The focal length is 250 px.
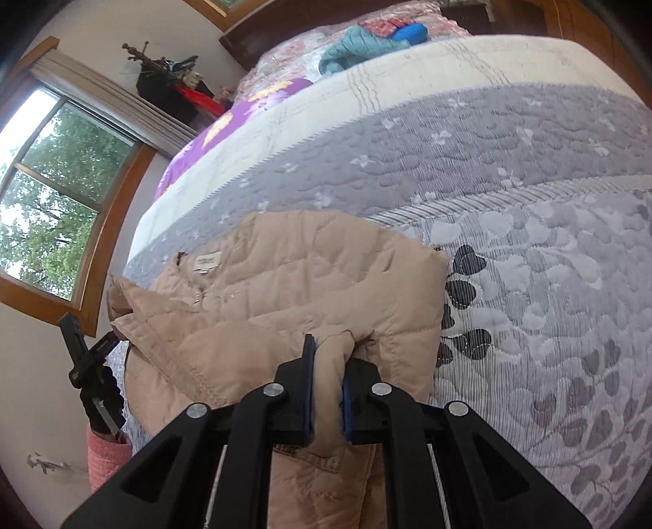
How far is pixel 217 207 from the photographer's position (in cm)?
36.4

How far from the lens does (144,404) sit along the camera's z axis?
18.0 centimetres

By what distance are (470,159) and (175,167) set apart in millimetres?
1166

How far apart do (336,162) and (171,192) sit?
58.7 cm

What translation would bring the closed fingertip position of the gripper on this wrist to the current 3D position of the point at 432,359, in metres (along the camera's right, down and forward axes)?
(0.061, 0.012, 0.001)

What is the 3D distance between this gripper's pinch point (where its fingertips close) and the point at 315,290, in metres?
0.076

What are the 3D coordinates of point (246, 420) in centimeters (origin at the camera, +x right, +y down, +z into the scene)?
(-2.2, 4.1, 6.0)

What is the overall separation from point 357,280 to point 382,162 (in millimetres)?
122

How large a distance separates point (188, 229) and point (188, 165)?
0.635m

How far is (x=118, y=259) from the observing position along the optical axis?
1.181 meters

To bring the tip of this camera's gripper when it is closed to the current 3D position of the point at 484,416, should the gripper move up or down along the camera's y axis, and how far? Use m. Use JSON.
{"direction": "down", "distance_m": 0.052}

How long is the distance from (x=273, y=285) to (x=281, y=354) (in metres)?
0.107

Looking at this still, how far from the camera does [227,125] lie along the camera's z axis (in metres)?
0.727

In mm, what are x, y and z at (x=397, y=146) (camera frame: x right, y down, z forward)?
(71, -128, 213)

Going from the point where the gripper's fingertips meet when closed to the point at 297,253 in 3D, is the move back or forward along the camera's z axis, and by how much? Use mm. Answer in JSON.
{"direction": "forward", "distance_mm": 97}

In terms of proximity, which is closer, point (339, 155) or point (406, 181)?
point (406, 181)

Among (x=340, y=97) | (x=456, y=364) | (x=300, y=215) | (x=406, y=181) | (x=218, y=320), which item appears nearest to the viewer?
(x=456, y=364)

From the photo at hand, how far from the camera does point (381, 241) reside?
176 mm

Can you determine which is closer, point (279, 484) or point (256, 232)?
point (279, 484)

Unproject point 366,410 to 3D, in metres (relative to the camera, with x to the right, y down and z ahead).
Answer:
(0.013, 0.042, 0.070)

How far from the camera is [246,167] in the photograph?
360 millimetres

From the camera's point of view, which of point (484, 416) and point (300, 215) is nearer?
point (484, 416)

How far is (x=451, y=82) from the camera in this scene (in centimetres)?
20.1

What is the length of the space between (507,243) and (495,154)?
8.5 cm

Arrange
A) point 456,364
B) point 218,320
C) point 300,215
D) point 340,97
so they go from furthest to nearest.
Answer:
point 340,97
point 300,215
point 218,320
point 456,364

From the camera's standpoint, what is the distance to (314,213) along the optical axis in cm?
22.1

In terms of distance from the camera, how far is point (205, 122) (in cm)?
168.9
